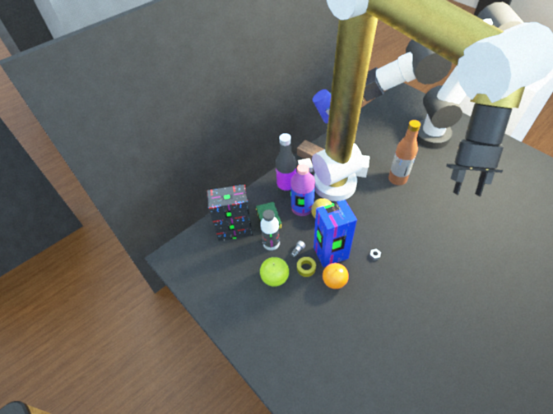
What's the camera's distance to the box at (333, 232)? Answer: Approx. 37.2 inches
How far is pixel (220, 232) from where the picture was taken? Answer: Approx. 43.6 inches
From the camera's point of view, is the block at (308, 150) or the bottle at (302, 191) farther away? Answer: The block
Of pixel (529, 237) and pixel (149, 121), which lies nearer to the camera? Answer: Pixel (529, 237)
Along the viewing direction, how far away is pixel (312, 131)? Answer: Approx. 78.7 inches
